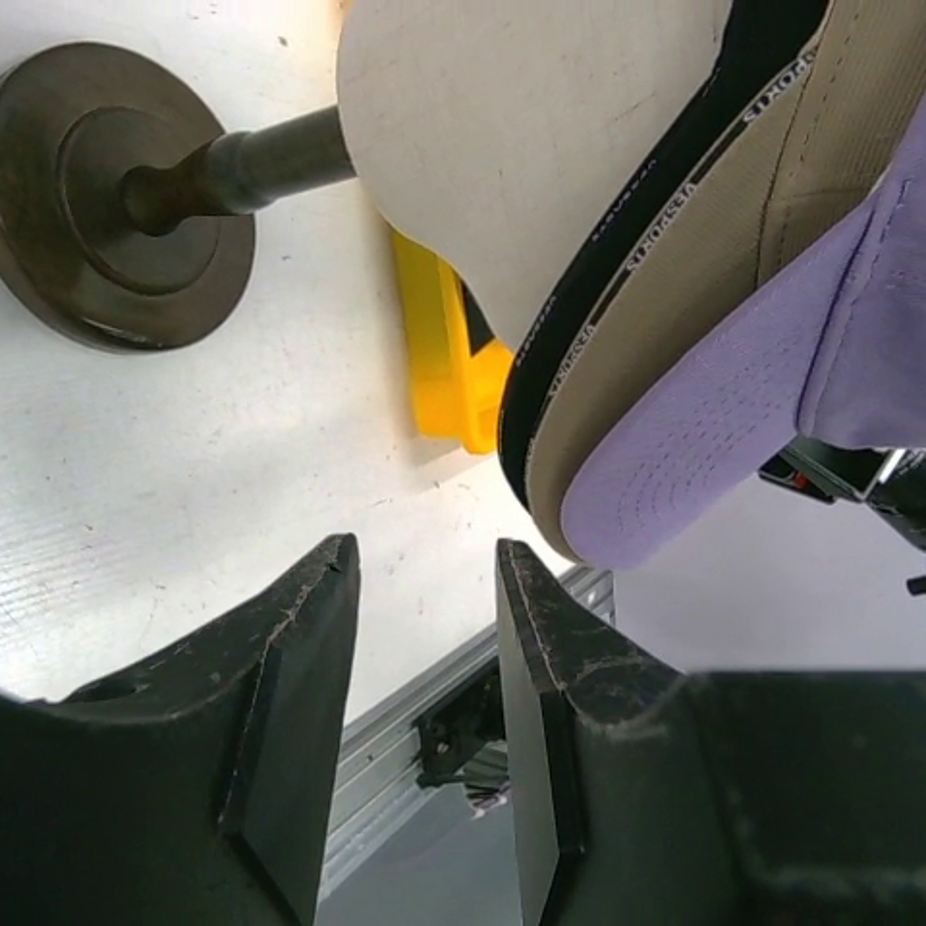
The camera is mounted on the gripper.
> If the tan hat at (757, 249) were moved across to the opposite side of the gripper, which way would it go in the image, right or left?
left
> Suppose the black hat at (591, 286) and the tan hat at (757, 249) swapped positions. From the camera's view, which side of the tan hat at (757, 249) would the black hat at (591, 286) sit on, left or right?
right
